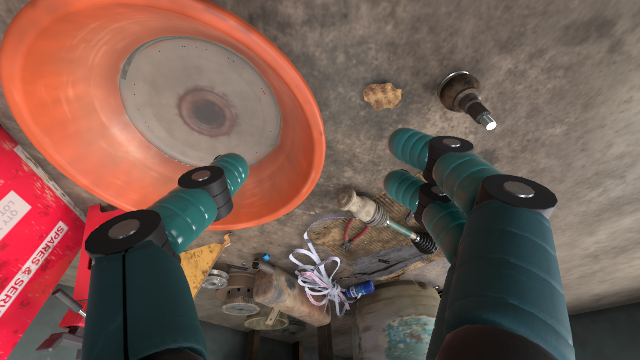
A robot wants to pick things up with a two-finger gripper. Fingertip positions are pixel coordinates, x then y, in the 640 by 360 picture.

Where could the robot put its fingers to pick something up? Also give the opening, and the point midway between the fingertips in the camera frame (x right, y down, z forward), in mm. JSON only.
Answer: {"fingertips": [[377, 112], [389, 76]], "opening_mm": 77, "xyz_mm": [127, -170, 502]}

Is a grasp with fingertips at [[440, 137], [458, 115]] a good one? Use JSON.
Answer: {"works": false, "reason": "finger_hits_object"}

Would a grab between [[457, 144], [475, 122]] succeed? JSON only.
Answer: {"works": false, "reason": "finger_hits_object"}

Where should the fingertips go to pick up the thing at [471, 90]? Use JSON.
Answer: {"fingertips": [[462, 127], [499, 99]]}

